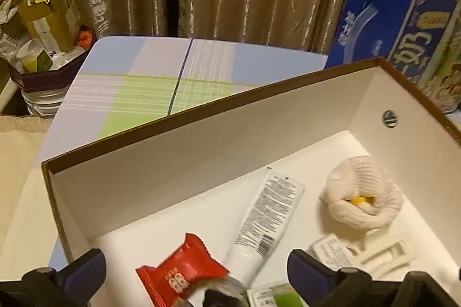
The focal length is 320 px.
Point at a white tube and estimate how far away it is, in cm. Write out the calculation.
Location: (264, 222)
Edges: (242, 220), (279, 239)
Apparent span = √((279 − 242)² + (239 − 220)²) = 42 px
Real span ≈ 3.8 cm
Distance from the camera = focal length × real span ÷ apparent span = 320 × 3.8 ÷ 42 = 29.0 cm
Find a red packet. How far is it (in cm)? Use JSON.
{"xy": [189, 264], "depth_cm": 23.6}
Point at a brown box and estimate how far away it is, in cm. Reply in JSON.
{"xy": [53, 21], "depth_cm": 73.8}
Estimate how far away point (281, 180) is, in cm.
31.6
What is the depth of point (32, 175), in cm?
31.5
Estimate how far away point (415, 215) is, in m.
0.304
